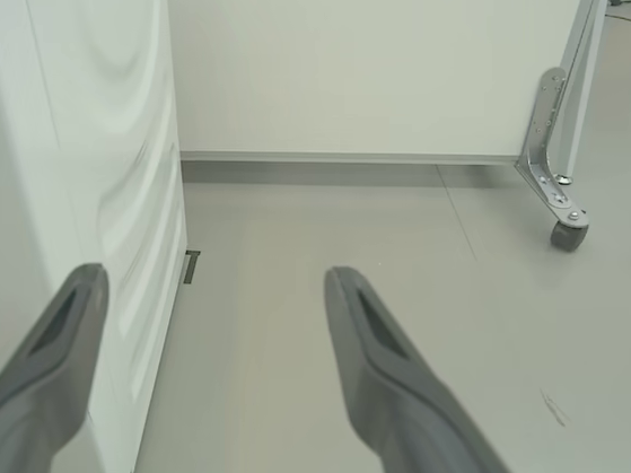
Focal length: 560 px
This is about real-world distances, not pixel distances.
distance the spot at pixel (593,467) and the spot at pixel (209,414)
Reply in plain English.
Around 39.6 cm, point to point.
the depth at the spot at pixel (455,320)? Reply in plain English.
79.6 cm, roughly.
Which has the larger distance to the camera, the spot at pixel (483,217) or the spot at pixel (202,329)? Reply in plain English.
The more distant is the spot at pixel (483,217).
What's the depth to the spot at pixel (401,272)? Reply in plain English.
It's roughly 86.9 cm from the lens.
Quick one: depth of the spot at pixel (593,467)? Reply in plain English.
It's roughly 62.8 cm from the lens.
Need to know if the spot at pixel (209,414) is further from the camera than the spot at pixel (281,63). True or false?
false
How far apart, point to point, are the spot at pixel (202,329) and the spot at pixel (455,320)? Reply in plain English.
Close to 33.7 cm.
